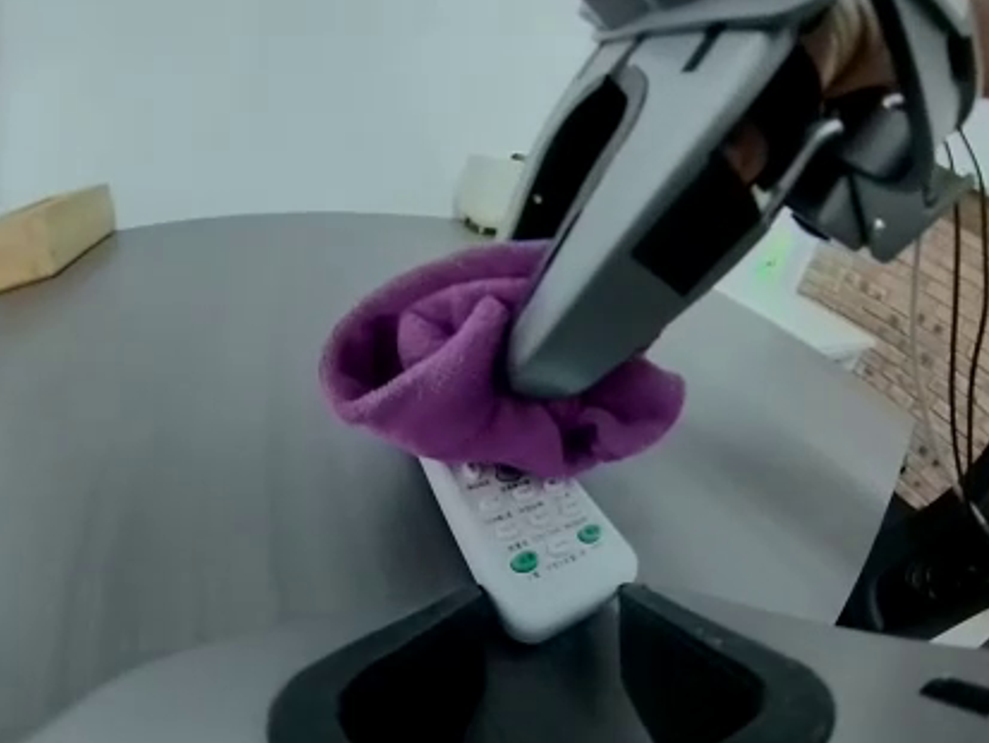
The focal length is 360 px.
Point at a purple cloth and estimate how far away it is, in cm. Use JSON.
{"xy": [410, 365], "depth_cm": 10.8}
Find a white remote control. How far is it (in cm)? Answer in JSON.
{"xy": [539, 545], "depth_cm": 8.6}
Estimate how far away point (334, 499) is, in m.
0.12
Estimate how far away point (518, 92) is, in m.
0.57
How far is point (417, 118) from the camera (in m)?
0.52
